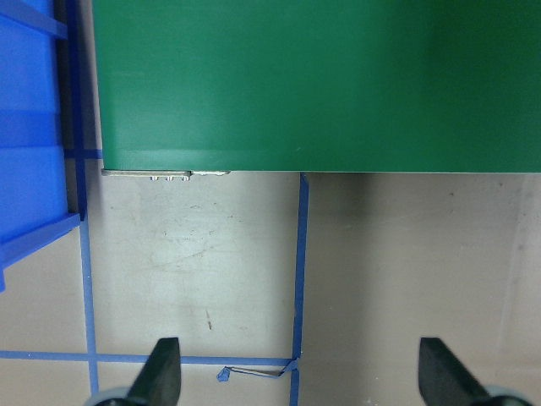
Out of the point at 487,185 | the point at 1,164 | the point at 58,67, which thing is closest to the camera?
the point at 1,164

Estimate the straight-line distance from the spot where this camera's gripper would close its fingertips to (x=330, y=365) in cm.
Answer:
33.9

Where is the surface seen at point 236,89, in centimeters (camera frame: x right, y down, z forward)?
(-3.1, -9.9, 33.6)

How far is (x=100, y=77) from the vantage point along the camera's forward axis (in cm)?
33.5

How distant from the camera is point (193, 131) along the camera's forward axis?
343 millimetres

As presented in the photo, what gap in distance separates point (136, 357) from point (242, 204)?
223mm

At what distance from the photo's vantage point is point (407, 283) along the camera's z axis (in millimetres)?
447

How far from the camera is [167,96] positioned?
1.106 ft

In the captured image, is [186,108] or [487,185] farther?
[487,185]

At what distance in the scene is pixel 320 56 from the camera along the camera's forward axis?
33.1 cm

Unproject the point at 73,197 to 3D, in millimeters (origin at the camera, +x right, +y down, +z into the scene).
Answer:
(-215, -8, 424)

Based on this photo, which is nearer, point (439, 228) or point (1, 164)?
point (1, 164)

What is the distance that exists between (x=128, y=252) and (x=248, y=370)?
19.7 cm

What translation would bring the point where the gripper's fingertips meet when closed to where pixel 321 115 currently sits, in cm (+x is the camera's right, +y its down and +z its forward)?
(3.0, -13.5, 18.0)

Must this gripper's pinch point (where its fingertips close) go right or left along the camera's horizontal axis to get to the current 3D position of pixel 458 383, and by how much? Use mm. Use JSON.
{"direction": "right", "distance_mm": 42}

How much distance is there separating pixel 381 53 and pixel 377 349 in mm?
328

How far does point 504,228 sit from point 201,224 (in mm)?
336

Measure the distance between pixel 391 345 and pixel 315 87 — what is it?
1.024 feet

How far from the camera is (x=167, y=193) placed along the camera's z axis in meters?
0.425

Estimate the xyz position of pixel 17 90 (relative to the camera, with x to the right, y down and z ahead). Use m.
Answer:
(-0.216, -0.097, 0.329)

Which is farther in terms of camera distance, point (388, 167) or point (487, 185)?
point (487, 185)

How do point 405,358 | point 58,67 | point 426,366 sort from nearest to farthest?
1. point 426,366
2. point 58,67
3. point 405,358

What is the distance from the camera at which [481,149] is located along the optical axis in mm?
347

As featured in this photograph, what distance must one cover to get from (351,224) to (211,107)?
0.198 meters

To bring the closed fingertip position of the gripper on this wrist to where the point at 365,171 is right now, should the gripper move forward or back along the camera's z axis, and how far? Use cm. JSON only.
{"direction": "forward", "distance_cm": 18.7}

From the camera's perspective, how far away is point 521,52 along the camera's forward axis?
334mm

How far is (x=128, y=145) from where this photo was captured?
34.5 centimetres
